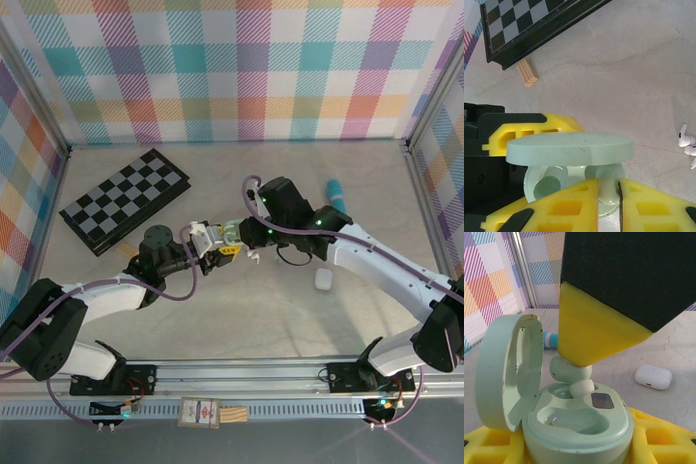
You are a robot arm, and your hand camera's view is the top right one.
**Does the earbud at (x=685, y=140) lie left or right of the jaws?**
To bring the tool in line with the earbud at (x=685, y=140), nudge it right.

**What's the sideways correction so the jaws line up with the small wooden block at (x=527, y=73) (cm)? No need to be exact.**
Laterally, the small wooden block at (x=527, y=73) lies away from the gripper tips by 17 cm left.

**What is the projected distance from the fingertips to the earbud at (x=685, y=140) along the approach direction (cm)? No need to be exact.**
In the pointing direction, the distance still to close between the jaws and the earbud at (x=685, y=140) is 15 cm.

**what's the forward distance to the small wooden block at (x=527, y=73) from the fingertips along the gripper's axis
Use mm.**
Looking down the gripper's axis, the fingertips are behind the small wooden block at (x=527, y=73) by 331 mm.

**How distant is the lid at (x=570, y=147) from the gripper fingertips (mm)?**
Straight-line range from the fingertips to the lid at (x=570, y=147): 35 mm.

